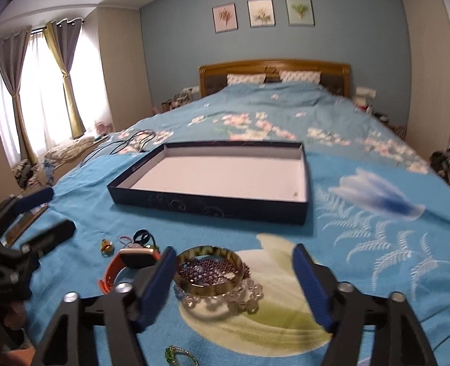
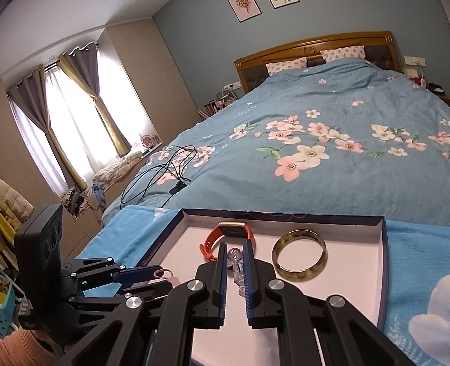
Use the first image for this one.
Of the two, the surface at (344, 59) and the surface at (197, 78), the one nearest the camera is the surface at (344, 59).
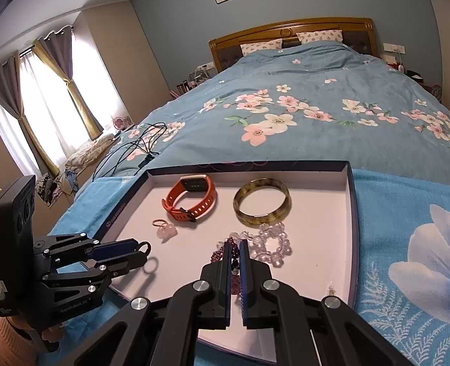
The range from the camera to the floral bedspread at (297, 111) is 0.5 m.
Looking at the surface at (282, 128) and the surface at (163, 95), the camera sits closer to the surface at (282, 128).
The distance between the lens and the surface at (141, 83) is 2.3 m.
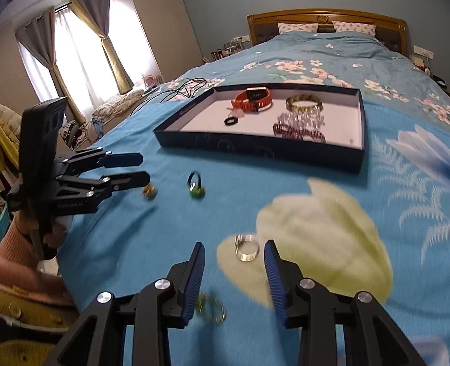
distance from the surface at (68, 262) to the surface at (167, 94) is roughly 1.0 m
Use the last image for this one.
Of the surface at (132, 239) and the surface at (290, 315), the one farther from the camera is the surface at (132, 239).
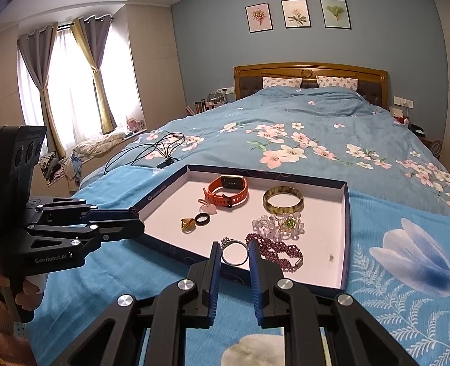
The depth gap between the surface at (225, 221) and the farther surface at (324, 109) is 1.0 m.
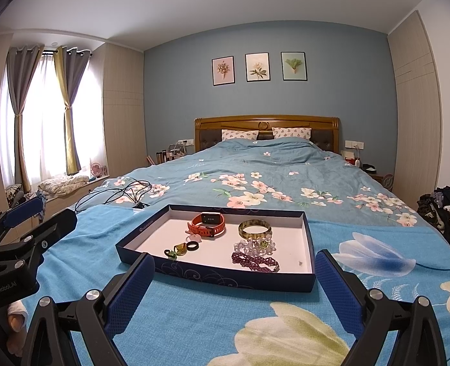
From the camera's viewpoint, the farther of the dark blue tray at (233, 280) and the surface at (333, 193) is the surface at (333, 193).
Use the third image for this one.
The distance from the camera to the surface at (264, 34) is 1.6 m.
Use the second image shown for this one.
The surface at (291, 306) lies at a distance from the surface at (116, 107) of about 2.8 m.
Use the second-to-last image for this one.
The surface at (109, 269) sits 0.2 m from the camera.
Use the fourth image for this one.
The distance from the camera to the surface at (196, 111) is 0.4 m.
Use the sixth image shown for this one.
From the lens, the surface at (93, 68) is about 2.0 m away.
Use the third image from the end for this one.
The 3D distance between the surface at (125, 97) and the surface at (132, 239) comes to 2.4 m.
